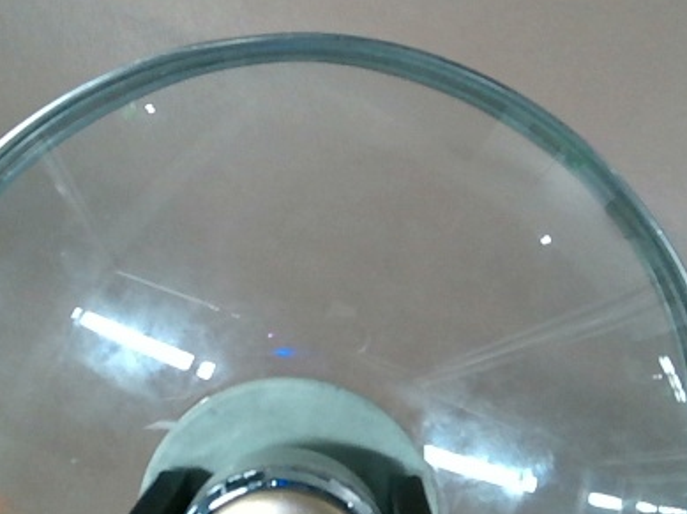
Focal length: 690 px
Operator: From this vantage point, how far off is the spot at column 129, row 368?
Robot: Looking through the camera, the spot at column 129, row 368 is about 20.7 centimeters away.
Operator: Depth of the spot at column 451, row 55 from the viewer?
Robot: The distance between the lens and the spot at column 451, row 55 is 36.6 centimeters.
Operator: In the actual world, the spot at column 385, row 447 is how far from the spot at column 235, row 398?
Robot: Going straight from the spot at column 385, row 447 to the spot at column 235, row 398 covers 3.5 centimeters.
